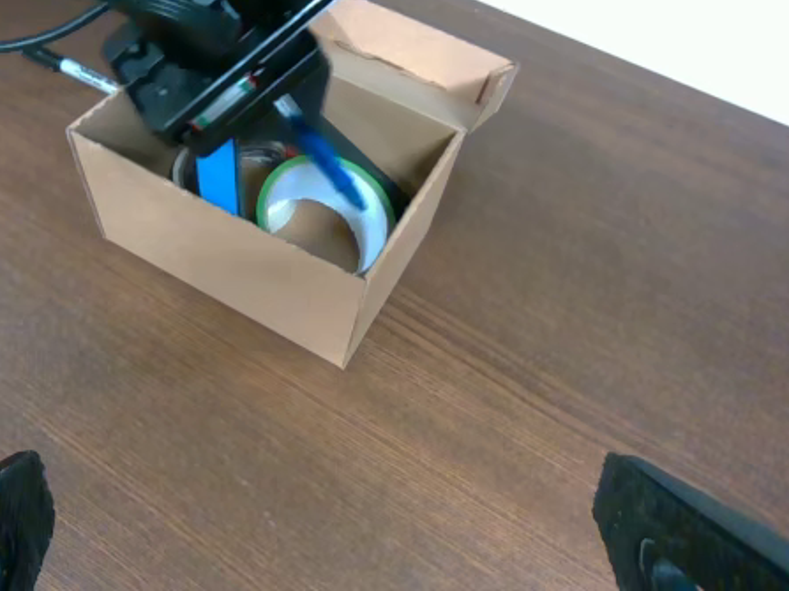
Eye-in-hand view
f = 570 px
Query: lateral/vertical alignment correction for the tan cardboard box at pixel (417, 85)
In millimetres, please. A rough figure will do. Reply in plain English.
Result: Go 69 mm right and 16 mm up.
